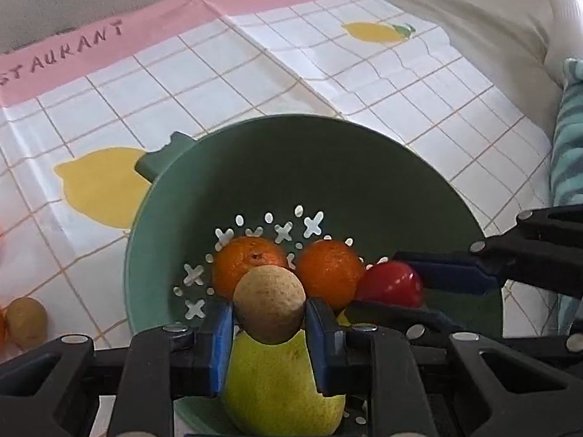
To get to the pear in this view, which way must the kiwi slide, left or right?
right
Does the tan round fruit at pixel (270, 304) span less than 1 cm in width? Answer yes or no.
No.
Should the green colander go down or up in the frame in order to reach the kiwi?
down
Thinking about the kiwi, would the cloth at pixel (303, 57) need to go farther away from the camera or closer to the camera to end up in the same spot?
closer
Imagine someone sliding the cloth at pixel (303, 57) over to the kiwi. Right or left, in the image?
left
